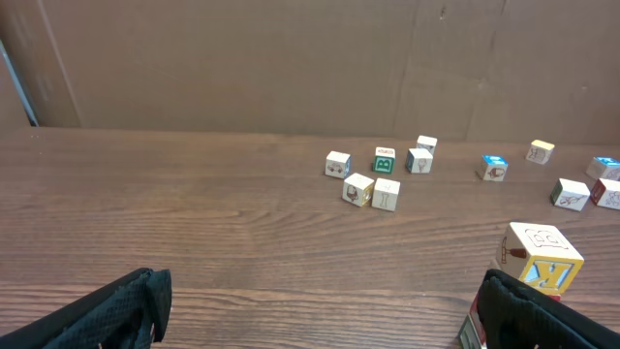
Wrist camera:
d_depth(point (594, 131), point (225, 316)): 0.342 m
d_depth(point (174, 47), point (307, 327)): 0.279 m
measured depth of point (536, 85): 0.564 m
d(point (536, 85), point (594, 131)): 0.173 m
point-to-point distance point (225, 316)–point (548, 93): 0.652 m
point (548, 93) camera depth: 0.571 m
